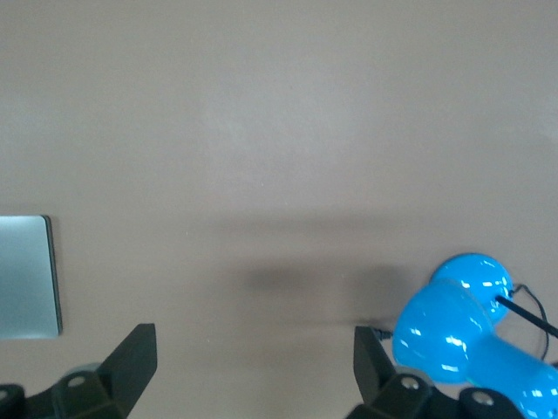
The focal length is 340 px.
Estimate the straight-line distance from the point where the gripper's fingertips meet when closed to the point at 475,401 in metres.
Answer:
0.096

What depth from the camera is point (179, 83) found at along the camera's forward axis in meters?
0.524

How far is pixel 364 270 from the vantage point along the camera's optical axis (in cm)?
56.0

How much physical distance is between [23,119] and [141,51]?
22.1cm

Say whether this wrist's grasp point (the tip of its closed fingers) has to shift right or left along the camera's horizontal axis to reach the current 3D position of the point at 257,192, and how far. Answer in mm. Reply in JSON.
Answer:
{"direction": "left", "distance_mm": 27}

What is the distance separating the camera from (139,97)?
20.75 inches

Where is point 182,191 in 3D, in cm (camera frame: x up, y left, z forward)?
(3.1, 15.9, 54.6)

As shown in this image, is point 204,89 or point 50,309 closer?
point 204,89

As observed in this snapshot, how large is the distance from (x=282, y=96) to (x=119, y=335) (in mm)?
488

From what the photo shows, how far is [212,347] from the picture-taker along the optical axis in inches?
22.86

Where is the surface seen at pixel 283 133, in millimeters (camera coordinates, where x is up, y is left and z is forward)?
(122, -4, 532)

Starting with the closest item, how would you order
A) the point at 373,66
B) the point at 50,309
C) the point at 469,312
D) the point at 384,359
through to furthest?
1. the point at 384,359
2. the point at 469,312
3. the point at 373,66
4. the point at 50,309

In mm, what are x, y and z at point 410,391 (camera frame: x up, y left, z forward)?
(-54, -39, 100)

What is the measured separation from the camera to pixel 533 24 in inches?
20.03

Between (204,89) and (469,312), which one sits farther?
(204,89)

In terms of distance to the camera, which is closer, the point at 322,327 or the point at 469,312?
the point at 469,312

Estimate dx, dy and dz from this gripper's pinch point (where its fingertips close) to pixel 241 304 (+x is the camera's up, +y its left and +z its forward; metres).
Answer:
(-0.098, 0.057, 0.406)

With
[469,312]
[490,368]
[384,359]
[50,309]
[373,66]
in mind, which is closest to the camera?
[384,359]

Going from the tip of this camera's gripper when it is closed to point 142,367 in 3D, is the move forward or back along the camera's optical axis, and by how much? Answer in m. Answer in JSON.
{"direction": "back", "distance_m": 0.029}

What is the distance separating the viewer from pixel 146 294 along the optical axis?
1.867 feet

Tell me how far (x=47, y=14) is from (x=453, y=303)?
2.250 ft

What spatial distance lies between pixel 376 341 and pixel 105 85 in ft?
1.839

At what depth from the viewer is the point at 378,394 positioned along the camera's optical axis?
0.102 meters

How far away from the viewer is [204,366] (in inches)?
23.05

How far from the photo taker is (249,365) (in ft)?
1.918

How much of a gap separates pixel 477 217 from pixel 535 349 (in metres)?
0.260

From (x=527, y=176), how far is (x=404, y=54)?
0.912 ft
